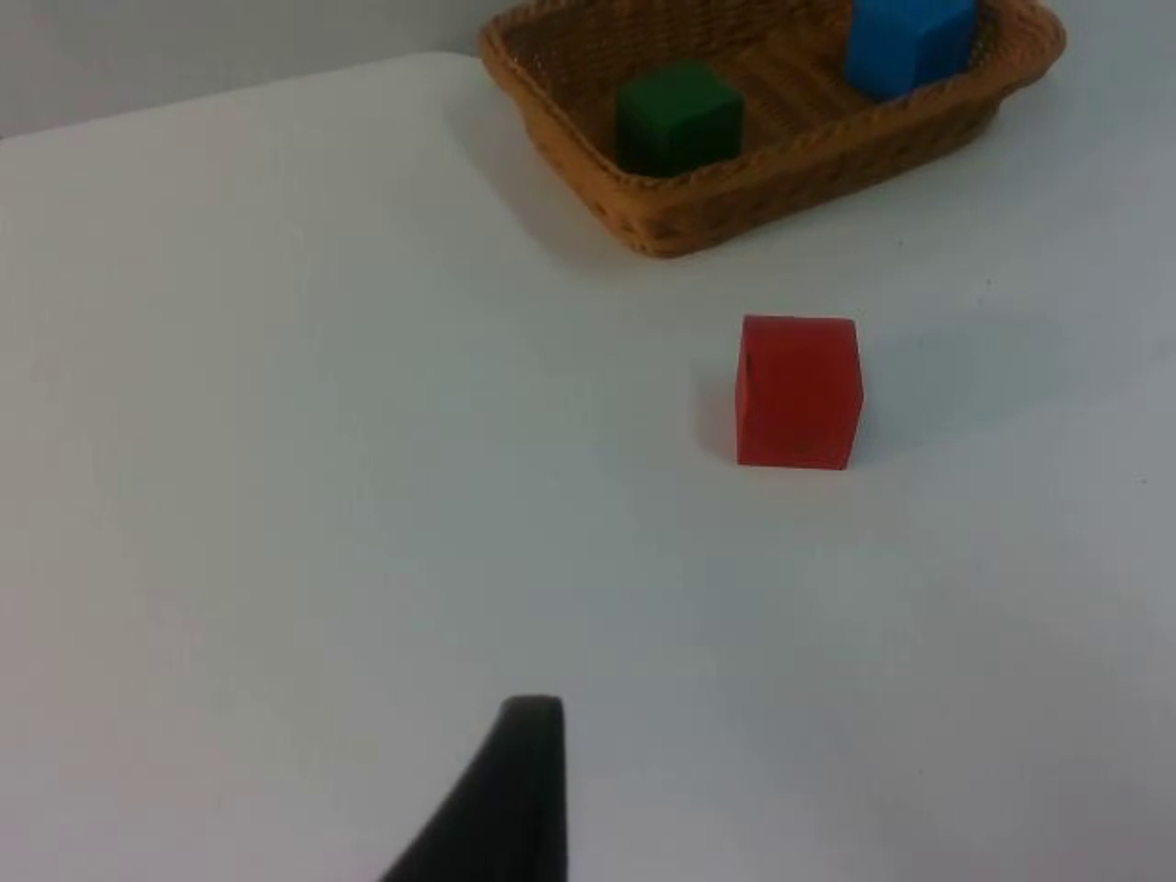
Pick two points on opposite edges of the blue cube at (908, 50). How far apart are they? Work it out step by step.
Physical size ≈ 6.8 cm
Endpoints: (849, 50), (971, 50)
Size in the image = 971 - 849 = 122 px
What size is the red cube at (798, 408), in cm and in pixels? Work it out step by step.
Physical size ≈ 6.6 cm
Endpoints: (797, 468), (802, 319)
Size in the image = sqrt((802 - 797)^2 + (468 - 319)^2) = 149 px
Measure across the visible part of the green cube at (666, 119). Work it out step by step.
Physical size ≈ 6.7 cm
Endpoints: (616, 119), (743, 119)
Size in the image = 743 - 616 = 127 px
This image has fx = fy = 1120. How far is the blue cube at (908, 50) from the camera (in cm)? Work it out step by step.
Distance = focal length * physical size / size in the image = 1120 * 6.8 / 122 = 62.4 cm
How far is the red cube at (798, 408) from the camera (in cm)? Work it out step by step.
Distance = focal length * physical size / size in the image = 1120 * 6.6 / 149 = 49.6 cm
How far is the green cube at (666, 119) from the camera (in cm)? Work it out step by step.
Distance = focal length * physical size / size in the image = 1120 * 6.7 / 127 = 59.1 cm
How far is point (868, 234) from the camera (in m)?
0.615
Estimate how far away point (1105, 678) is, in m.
0.441
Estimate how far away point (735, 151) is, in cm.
60.8
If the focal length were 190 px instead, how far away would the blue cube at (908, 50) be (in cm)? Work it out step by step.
Distance = focal length * physical size / size in the image = 190 * 6.8 / 122 = 10.6 cm
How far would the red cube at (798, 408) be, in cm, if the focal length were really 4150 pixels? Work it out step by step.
Distance = focal length * physical size / size in the image = 4150 * 6.6 / 149 = 183.8 cm
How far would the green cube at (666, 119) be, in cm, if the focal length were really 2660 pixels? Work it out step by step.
Distance = focal length * physical size / size in the image = 2660 * 6.7 / 127 = 140.3 cm
